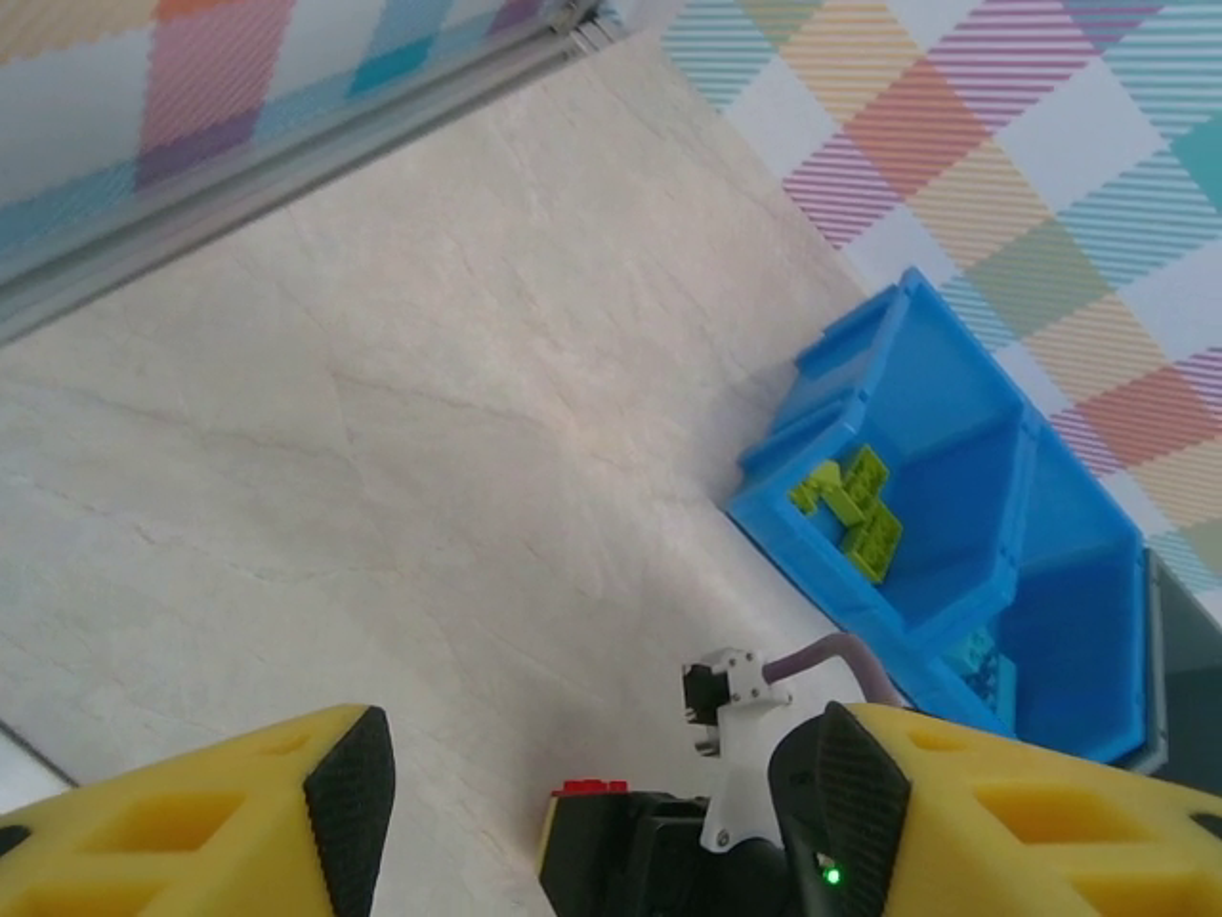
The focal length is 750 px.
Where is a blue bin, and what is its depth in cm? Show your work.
Position in the image: (1016, 535)
Edge pixels: (797, 362), (1128, 750)
Size in pixels = sqrt((1128 - 797)^2 + (750 - 362)^2) = 510 px
Actual size: about 35.4 cm
Depth = focal length * actual size / size in pixels = 750 * 35.4 / 510 = 52.1 cm
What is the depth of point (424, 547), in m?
0.387
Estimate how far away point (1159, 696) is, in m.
0.514
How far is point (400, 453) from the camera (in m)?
0.399
